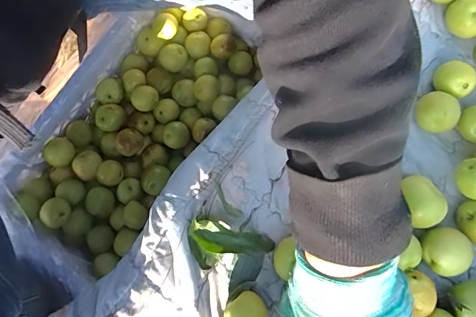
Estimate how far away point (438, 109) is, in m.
0.354
